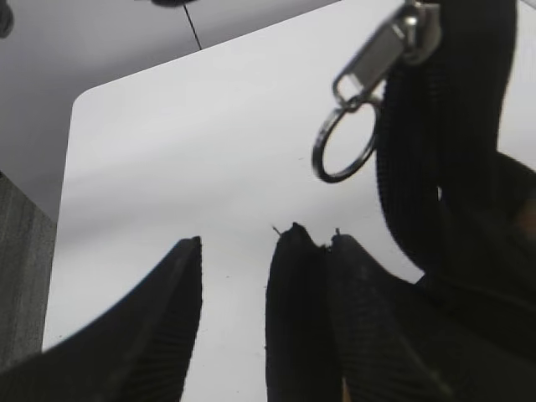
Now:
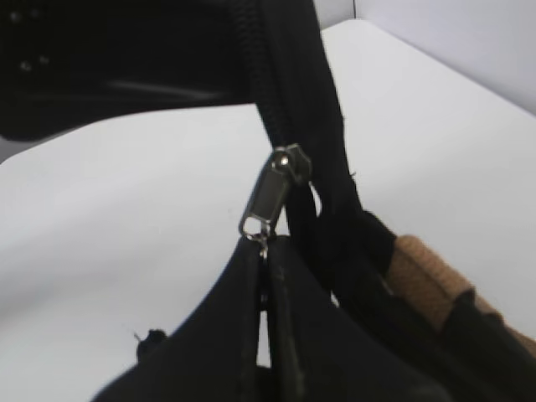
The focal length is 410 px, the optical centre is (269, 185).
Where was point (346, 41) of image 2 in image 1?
out of view
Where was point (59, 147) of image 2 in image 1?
[133, 86]
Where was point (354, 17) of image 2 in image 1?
out of view
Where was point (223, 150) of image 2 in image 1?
[295, 99]
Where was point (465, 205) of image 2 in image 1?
out of view
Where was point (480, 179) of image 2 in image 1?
out of view
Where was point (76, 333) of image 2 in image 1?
[147, 260]
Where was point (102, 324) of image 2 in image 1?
hidden
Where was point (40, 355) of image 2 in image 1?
[114, 276]
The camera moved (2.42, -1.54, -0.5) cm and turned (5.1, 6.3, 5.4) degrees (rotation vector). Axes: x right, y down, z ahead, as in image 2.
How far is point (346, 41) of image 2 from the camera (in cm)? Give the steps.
Match in image 1: out of view, so can't triangulate
Estimated depth ≈ 57.3 cm
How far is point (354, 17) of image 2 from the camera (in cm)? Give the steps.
Match in image 1: out of view, so can't triangulate
Estimated depth ≈ 64.8 cm
